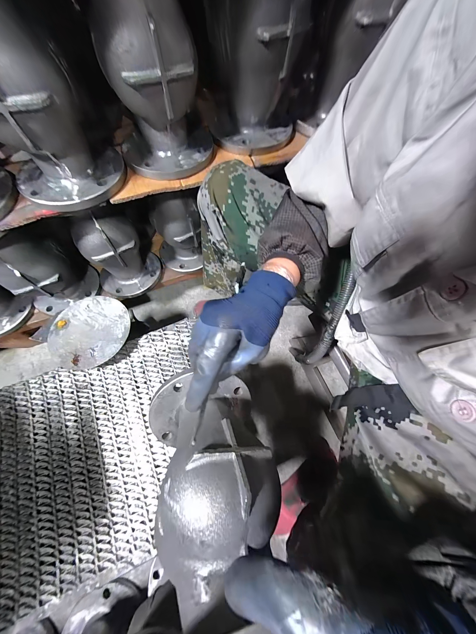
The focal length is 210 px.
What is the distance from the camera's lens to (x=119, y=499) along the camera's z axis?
382mm

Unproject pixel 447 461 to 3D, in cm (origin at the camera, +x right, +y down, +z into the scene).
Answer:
(22.6, 15.7, 22.9)

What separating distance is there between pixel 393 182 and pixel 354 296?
19.7cm

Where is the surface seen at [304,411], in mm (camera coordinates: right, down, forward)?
(196, 278, 623)

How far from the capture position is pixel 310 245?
252 millimetres

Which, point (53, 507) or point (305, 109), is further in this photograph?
point (305, 109)

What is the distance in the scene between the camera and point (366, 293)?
256mm

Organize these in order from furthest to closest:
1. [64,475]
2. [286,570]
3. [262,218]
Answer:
1. [64,475]
2. [262,218]
3. [286,570]

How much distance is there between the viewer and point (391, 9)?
301 mm

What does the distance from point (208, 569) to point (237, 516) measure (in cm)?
4.4

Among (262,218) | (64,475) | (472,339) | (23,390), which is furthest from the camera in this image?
(23,390)

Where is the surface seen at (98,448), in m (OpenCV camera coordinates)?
(-0.271, 0.256, 0.412)

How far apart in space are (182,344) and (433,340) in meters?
0.43

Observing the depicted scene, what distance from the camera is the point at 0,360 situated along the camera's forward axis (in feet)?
2.13

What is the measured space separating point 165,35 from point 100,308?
0.45 metres

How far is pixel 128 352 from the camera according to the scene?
0.48m

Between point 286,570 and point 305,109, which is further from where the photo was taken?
point 305,109

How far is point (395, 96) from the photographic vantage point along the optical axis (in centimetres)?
17.1

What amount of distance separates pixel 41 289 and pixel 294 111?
67.8cm

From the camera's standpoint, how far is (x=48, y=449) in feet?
1.34

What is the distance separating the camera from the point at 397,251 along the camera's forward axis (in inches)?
7.57

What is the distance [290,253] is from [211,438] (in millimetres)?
242

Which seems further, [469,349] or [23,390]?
[23,390]
